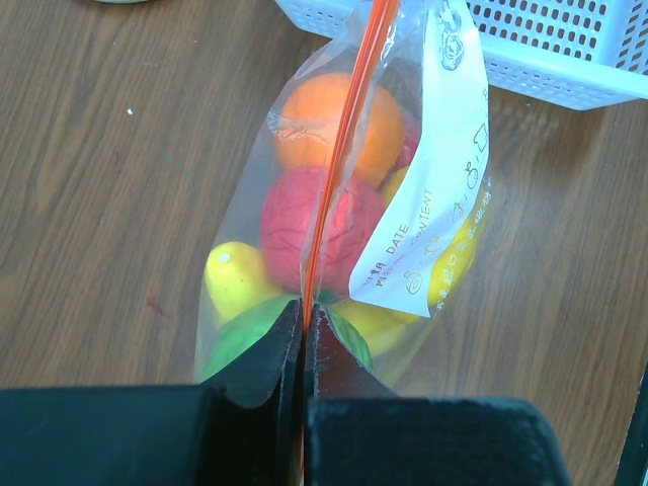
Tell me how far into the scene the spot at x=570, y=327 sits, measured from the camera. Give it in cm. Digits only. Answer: 32.8
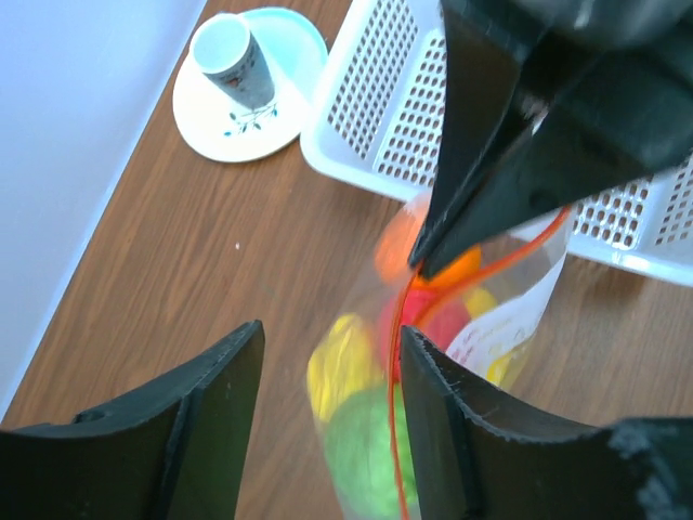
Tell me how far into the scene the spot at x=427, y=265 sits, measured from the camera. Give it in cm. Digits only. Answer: 17.2
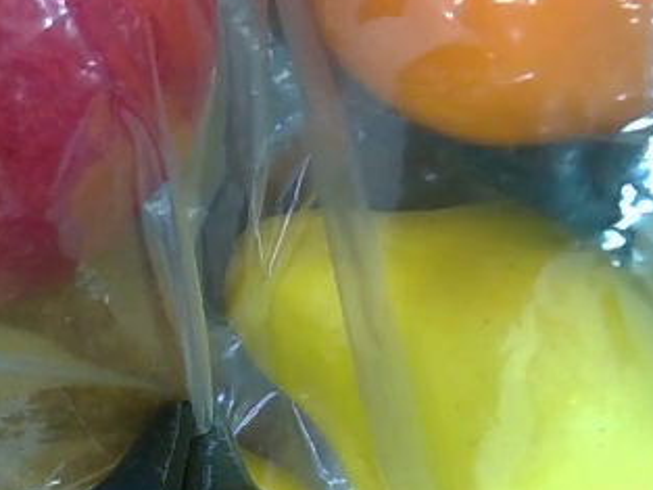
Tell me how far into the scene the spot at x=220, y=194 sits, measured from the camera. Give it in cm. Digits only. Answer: 16.3
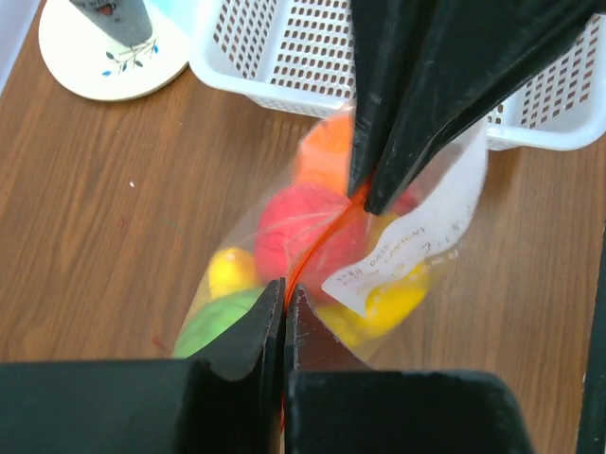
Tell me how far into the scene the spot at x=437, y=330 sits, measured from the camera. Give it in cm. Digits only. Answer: 35.9
